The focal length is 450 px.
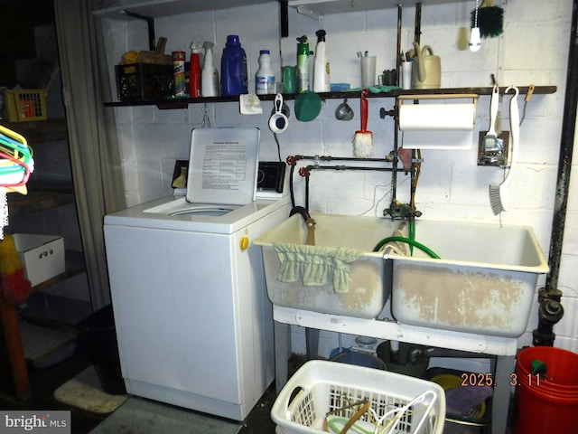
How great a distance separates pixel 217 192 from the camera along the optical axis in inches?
89.9

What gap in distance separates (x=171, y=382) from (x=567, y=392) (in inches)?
61.8

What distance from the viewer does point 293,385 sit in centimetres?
149

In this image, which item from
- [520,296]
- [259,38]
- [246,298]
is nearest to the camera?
[520,296]

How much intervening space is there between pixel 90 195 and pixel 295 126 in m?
1.10

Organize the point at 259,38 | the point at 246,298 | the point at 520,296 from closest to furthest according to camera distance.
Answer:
the point at 520,296, the point at 246,298, the point at 259,38

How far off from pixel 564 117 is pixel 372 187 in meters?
0.81

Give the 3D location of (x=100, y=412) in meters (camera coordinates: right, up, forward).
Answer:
(-0.86, -0.90, 2.07)

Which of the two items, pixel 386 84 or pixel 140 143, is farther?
pixel 140 143

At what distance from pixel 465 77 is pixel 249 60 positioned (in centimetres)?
103

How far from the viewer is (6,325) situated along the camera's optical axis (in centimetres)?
206

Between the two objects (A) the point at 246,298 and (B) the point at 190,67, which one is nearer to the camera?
(A) the point at 246,298

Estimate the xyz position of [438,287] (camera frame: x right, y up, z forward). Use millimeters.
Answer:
(503, -239, 1517)

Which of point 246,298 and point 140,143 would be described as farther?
point 140,143

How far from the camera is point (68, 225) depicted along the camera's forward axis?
2.91 m

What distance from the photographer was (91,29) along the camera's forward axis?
2227mm

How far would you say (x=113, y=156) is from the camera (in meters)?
2.44

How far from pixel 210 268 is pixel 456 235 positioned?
3.56 feet

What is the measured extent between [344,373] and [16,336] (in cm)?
156

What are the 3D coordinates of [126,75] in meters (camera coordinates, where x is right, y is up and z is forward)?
(-0.81, 0.71, 2.26)

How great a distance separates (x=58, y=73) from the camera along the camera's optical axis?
267 centimetres

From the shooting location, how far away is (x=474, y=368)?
2.14 meters

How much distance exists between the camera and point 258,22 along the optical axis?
7.20ft
